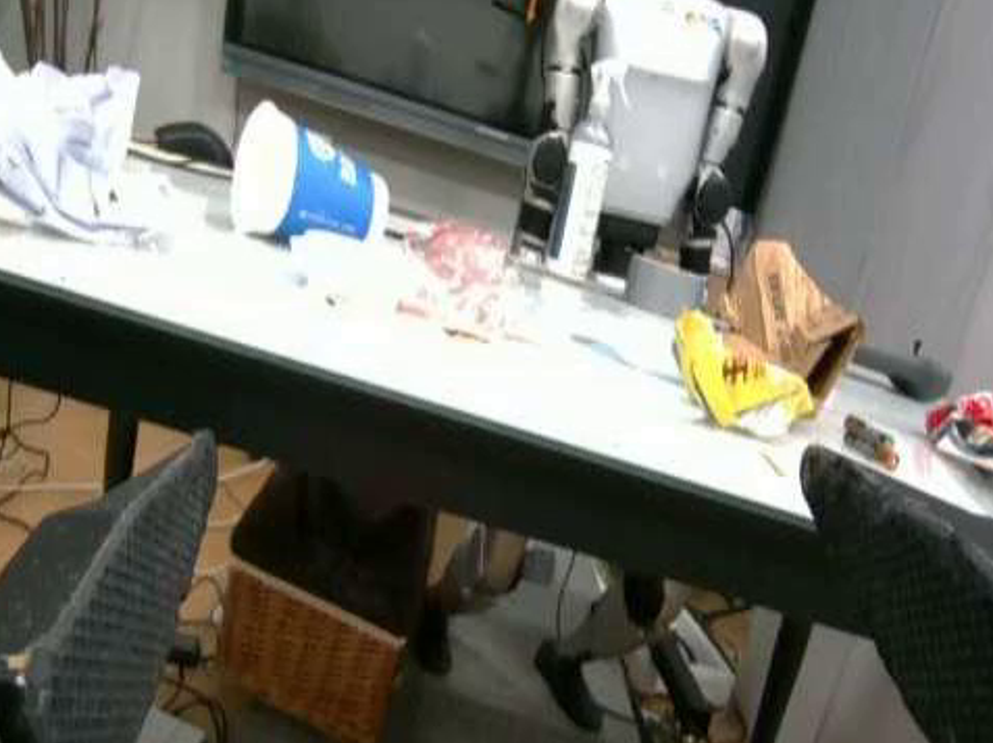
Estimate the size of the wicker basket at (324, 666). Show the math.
True span ≈ 29.4 cm
Edge pixels: (223, 617), (388, 697)
Span in pixels = sqrt((388 - 223)^2 + (697 - 617)^2) = 183 px
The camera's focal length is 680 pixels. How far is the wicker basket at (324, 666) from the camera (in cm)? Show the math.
Distance from the camera = focal length * true span / span in pixels = 680 * 29.4 / 183 = 109.2 cm
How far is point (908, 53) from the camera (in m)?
1.587
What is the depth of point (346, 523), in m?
1.471
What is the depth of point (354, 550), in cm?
148.2
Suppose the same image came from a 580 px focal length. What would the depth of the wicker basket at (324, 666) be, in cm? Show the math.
Distance from the camera = focal length * true span / span in pixels = 580 * 29.4 / 183 = 93.2 cm
